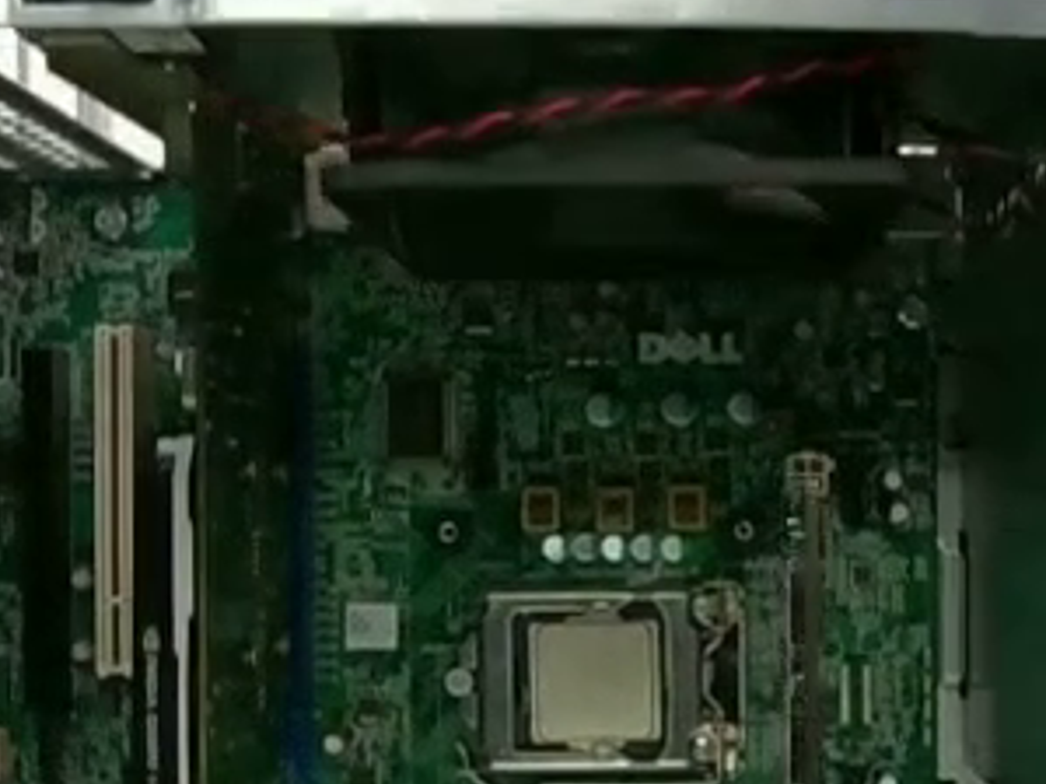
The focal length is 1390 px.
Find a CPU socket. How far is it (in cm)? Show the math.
Position in the image: (606, 687)
Edges: (479, 700), (738, 696)
Size in the image = √((738 - 479)² + (700 - 696)²) = 259 px
Actual size ≈ 6.5 cm
Distance = focal length × actual size / size in the image = 1390 × 6.5 / 259 = 34.9 cm
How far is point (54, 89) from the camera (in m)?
0.288
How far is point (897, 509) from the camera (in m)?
0.345
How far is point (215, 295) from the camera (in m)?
0.288
